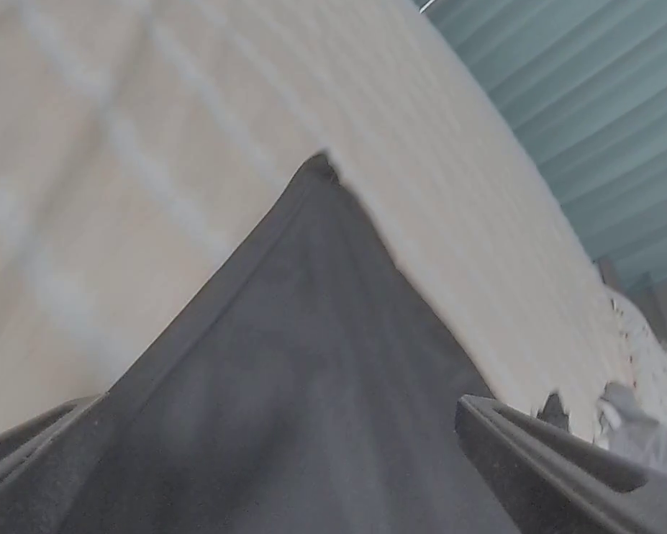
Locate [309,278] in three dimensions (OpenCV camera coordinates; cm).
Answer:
(-1.4, 0.7, 22.2)

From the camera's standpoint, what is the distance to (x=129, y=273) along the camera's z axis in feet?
0.491

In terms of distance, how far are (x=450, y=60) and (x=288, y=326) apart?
0.944m

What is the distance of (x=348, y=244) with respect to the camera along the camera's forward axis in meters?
0.261

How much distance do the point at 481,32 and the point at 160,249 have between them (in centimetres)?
150.4

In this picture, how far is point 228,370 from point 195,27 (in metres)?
0.247

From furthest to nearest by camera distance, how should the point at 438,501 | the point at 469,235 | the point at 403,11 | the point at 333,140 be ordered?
the point at 403,11 > the point at 469,235 > the point at 333,140 > the point at 438,501

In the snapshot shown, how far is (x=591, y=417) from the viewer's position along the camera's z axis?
22.77 inches

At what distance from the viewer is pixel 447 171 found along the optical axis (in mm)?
471

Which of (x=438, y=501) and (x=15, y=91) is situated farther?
(x=438, y=501)

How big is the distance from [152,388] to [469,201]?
454 mm

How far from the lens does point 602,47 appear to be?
1081 mm

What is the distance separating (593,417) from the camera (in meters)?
0.591

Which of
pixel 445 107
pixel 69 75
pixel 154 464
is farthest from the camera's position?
pixel 445 107

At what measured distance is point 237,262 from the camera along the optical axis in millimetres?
192

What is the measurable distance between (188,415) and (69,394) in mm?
49

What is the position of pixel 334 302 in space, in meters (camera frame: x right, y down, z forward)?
(0.001, 0.022, 0.228)

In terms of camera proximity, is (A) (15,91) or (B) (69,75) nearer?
(A) (15,91)

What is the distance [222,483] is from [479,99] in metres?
1.012

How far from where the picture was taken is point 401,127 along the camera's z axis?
424 mm

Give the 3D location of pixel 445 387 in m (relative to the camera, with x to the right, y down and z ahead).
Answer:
(0.085, 0.091, 0.278)

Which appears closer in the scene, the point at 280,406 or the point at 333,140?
the point at 280,406

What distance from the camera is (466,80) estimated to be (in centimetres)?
89.7
